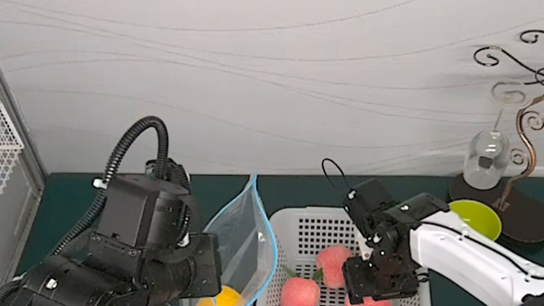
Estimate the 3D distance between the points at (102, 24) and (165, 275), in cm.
63.0
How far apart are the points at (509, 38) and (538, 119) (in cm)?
15.3
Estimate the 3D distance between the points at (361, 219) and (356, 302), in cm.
14.7
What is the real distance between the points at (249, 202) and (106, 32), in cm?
47.2
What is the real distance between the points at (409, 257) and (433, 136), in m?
0.56
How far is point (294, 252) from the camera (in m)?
1.09
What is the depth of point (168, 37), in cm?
102.3
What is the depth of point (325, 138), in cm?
120.0
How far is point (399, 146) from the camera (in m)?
1.21
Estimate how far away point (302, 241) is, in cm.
107.7
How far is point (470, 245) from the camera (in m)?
0.67
